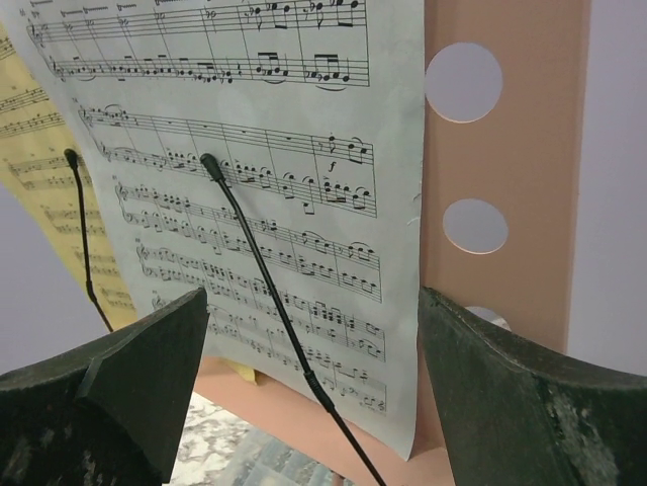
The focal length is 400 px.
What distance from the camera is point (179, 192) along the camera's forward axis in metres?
0.199

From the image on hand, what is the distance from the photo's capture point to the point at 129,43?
0.163 meters

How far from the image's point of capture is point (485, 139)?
112 mm

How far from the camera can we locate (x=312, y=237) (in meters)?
0.165

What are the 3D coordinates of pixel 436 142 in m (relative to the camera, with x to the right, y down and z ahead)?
(0.033, -0.031, 0.120)

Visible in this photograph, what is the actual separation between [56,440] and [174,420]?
5.2 cm

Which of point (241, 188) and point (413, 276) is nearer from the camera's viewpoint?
point (413, 276)

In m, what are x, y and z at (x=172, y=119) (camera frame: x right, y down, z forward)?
(-0.068, -0.055, 0.173)

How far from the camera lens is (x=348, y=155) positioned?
0.449 ft

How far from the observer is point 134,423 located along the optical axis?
3.66 inches

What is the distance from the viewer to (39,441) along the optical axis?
0.208 feet

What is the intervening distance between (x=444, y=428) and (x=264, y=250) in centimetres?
10.7

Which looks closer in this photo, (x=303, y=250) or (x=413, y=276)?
(x=413, y=276)

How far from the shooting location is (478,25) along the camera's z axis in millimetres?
100

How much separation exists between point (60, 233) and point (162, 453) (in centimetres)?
30.0

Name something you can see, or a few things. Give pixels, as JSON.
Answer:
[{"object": "pink music rack", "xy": [526, 152]}]

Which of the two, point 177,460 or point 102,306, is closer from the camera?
point 102,306

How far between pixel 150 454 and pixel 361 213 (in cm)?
9.9
